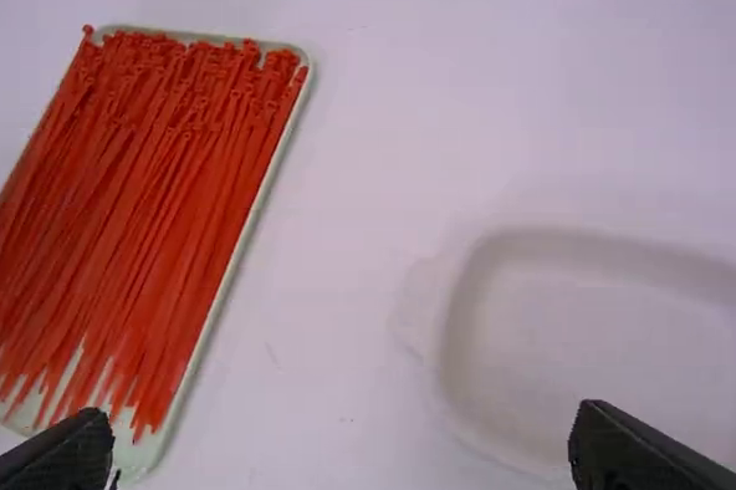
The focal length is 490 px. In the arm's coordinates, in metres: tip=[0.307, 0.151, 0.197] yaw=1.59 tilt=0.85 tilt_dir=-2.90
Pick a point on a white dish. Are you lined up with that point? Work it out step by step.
White dish: pixel (587, 336)
Where the gripper would land if lowered straight down: (435, 436)
Error right in the picture ≈ 0.097 m
Error up in the picture ≈ 0.056 m
Picture right, in the arm's axes = (cos(yaw), sin(yaw)) = (cos(1.59), sin(1.59)) = (-0.019, 1.000)
Picture up, in the arm's axes = (-sin(yaw), cos(yaw)) = (-1.000, -0.019)
Move = error right * picture right + error up * picture up = 0.097 * (-0.019, 1.000) + 0.056 * (-1.000, -0.019) = (-0.058, 0.096) m
Target = tip + move = (0.307, 0.151) + (-0.058, 0.096) = (0.249, 0.247) m
Length of the move = sqrt((-0.058)^2 + 0.096^2) = 0.112 m
Lined up (within 0.02 m)? 0.112 >= 0.02, so no
